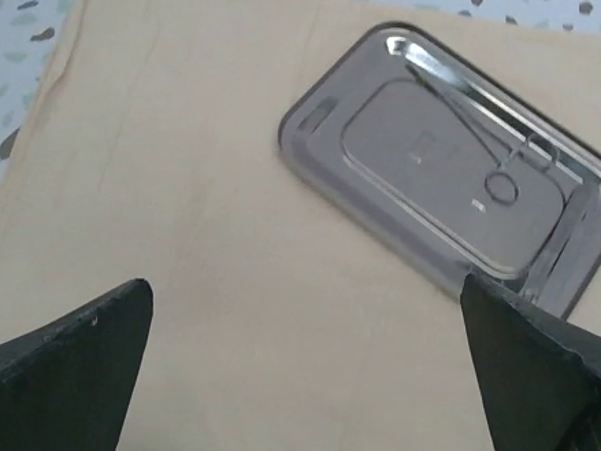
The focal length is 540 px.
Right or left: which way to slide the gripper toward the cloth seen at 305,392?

Left

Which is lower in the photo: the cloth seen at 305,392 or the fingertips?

The cloth seen at 305,392

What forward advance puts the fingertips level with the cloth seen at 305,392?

Approx. 53 millimeters

